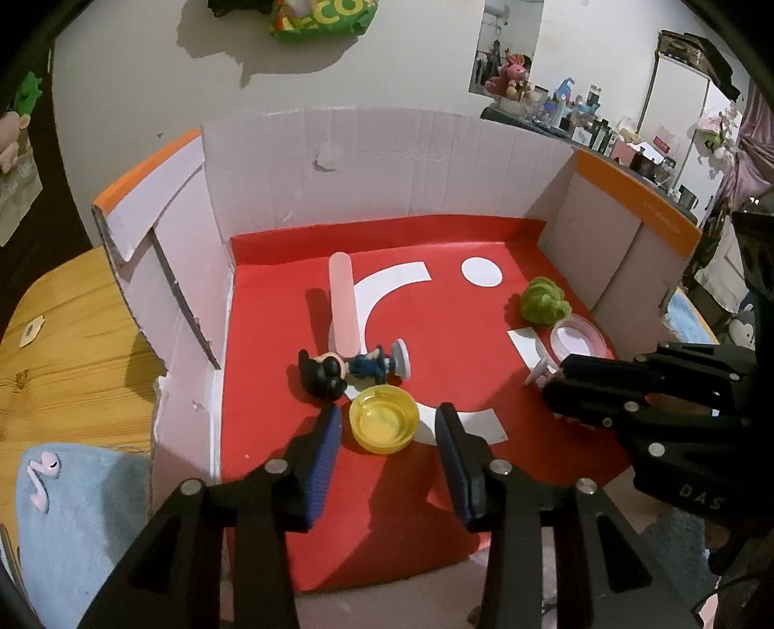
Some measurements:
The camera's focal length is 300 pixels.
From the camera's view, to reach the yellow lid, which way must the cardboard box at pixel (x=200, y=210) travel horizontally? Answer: right
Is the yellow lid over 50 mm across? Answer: no
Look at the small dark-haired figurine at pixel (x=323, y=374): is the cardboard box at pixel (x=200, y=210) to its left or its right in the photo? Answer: left
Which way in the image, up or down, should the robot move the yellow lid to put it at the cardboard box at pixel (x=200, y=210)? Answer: up
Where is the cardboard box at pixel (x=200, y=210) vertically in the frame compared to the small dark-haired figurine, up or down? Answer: up
